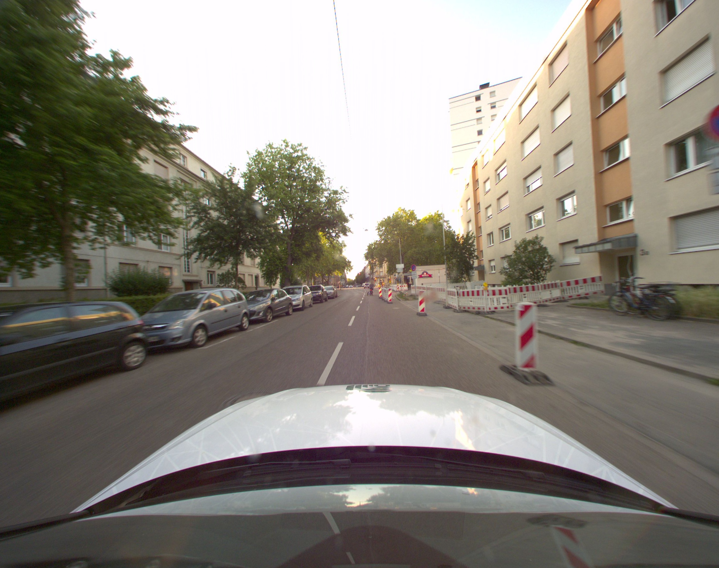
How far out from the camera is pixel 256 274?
140 feet

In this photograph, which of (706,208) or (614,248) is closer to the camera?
(706,208)

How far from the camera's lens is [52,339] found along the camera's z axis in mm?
4163

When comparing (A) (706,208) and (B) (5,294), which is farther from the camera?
(B) (5,294)

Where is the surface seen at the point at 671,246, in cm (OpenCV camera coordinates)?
(1171, -137, 1026)

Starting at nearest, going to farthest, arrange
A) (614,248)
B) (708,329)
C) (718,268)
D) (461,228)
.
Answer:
(708,329) < (718,268) < (614,248) < (461,228)

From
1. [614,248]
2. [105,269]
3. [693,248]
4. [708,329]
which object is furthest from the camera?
[105,269]

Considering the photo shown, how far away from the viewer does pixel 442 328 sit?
8.89 m

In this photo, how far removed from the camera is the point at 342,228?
2960 cm

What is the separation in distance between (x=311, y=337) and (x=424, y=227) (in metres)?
60.0

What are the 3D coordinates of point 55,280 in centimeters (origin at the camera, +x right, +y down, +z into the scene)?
(-1753, -8, 1527)

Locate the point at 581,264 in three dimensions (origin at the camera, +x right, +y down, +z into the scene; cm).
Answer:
(1205, -98, 1494)

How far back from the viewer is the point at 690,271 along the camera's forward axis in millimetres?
9581

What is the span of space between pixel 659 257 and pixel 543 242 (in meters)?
7.92

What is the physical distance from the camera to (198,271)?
93.1 ft

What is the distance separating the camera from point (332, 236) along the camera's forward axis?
2907cm

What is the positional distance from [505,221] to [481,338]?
2062 cm

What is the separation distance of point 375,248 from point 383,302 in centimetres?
4529

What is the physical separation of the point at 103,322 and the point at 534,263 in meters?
18.8

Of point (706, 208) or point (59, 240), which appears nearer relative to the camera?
point (706, 208)

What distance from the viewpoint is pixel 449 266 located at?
35220 mm

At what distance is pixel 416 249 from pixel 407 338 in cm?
4974

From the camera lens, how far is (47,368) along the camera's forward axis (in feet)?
13.1
